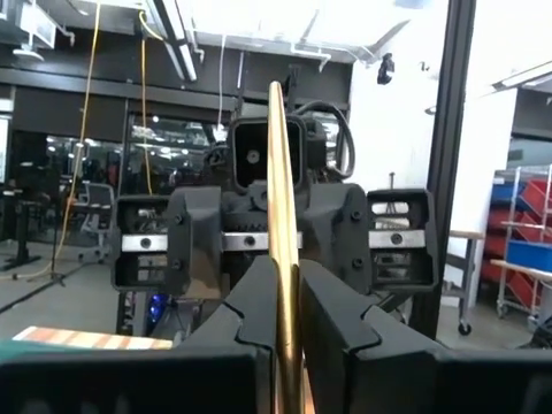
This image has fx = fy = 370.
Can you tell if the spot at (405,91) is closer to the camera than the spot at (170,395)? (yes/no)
no
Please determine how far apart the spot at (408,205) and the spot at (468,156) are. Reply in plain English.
The distance separating the spot at (408,205) and the spot at (468,156) is roughly 14.9 ft.
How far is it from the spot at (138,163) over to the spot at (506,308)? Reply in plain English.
Taking depth into account, the spot at (138,163) and the spot at (506,308) are 14.2 ft apart.
